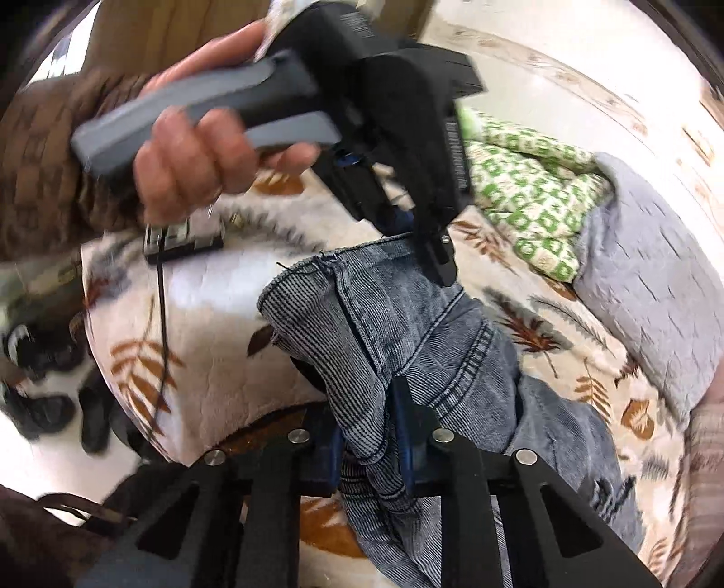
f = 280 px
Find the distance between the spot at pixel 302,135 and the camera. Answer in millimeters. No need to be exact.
About 96 mm
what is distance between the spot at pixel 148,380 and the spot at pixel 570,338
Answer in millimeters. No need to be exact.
About 531 mm
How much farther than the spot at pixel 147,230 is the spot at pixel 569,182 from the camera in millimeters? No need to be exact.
About 226 mm
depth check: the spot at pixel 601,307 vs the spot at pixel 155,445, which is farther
The spot at pixel 601,307
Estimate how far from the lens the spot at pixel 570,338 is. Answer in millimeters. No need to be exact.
About 360 mm
